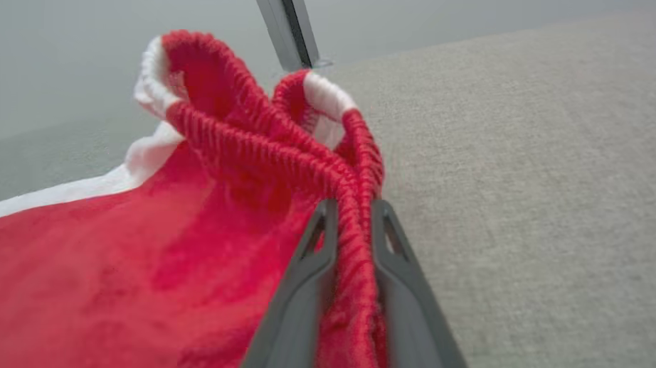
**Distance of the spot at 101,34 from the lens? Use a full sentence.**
From where the picture was taken, the spot at 101,34 is about 60.9 centimetres away.

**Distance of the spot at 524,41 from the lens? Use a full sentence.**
From where the picture was taken, the spot at 524,41 is about 25.9 centimetres away.

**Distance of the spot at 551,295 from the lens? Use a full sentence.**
From where the picture was taken, the spot at 551,295 is about 11.4 centimetres away.

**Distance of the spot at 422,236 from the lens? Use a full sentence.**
From where the picture was taken, the spot at 422,236 is about 14.5 centimetres away.

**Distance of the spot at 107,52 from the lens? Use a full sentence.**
From where the picture was taken, the spot at 107,52 is about 63.0 centimetres away.

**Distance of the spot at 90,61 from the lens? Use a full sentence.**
From where the picture was taken, the spot at 90,61 is about 64.3 centimetres away.

